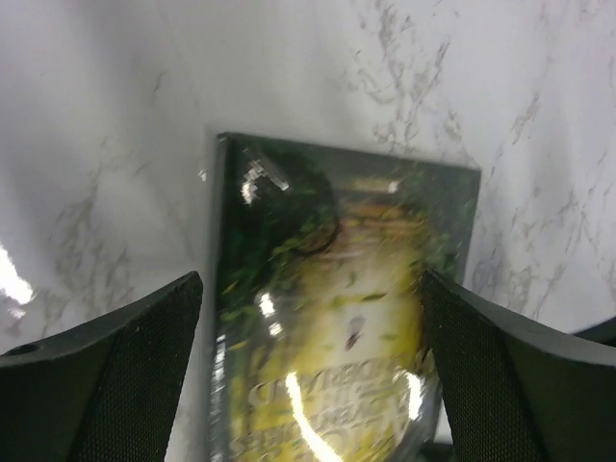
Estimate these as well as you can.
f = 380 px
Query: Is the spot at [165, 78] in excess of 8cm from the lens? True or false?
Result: true
